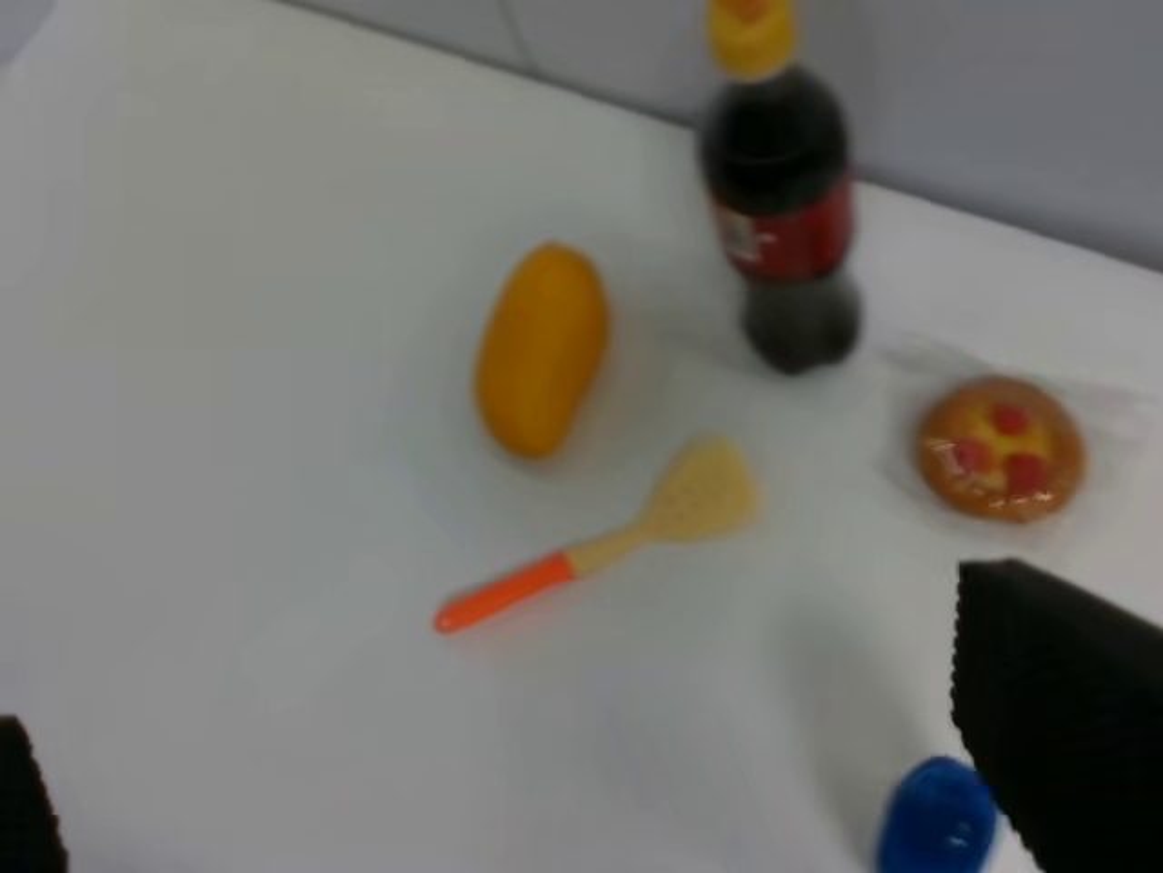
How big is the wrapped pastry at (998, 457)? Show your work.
Actual size ≈ 7.0 cm
Opposite edges: (988, 519), (1012, 379)
Size in the image = √((1012 - 988)² + (519 - 379)²) = 142 px
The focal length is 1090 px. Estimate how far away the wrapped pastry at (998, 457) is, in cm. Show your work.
Depth = focal length · actual size / size in the image = 1090 · 7.0 / 142 = 53.7 cm
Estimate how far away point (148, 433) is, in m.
0.662
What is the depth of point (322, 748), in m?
0.563
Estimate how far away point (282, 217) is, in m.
0.693
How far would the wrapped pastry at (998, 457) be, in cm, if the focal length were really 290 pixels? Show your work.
Depth = focal length · actual size / size in the image = 290 · 7.0 / 142 = 14.3 cm
